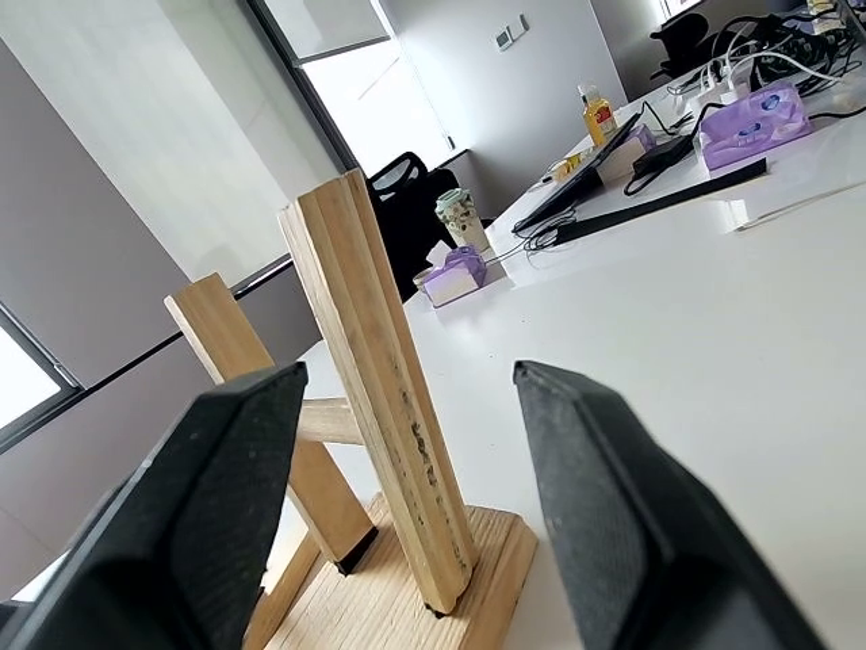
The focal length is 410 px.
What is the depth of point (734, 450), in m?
0.232
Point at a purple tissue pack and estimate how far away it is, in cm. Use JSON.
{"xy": [767, 118], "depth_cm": 55.5}
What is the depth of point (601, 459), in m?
0.064
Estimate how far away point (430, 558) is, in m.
0.207
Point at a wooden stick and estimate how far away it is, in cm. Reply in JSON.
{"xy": [332, 230], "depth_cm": 15.9}
